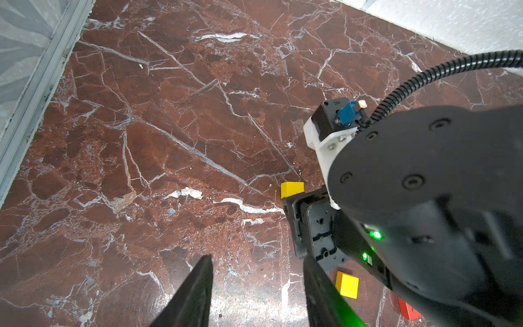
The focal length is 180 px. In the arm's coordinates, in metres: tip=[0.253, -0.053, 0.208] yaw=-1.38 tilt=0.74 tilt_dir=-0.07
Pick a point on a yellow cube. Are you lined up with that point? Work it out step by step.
Yellow cube: at (291, 187)
Where the gripper would land if it went straight down: (228, 231)
Offset right in the image ≈ 0.093 m
Offset up in the image ≈ 0.060 m
Image right, in the arm's axes = (cos(yaw), sin(yaw)) = (cos(-1.38), sin(-1.38)) = (0.190, -0.982)
Image up, in the arm's axes = (-sin(yaw), cos(yaw)) = (0.982, 0.190)
Move = offset right * image right + offset up * image up = 0.093 * (0.190, -0.982) + 0.060 * (0.982, 0.190) = (0.077, -0.080) m
Target = tip + move = (0.253, -0.053) + (0.077, -0.080) = (0.330, -0.133) m
Length of the move = sqrt(0.077^2 + (-0.080)^2) = 0.111 m
Lined up (within 0.02 m)? 0.111 >= 0.02, so no
